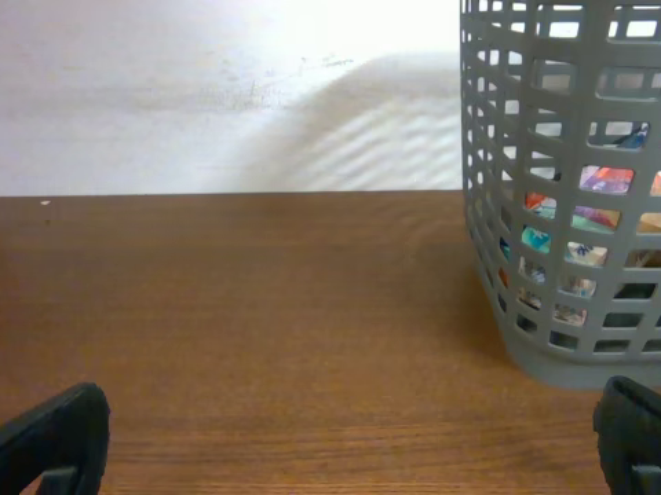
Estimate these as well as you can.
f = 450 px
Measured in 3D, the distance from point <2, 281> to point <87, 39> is 11.7 inches.
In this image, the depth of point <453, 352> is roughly 13.4 inches.
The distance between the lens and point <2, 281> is 18.8 inches.
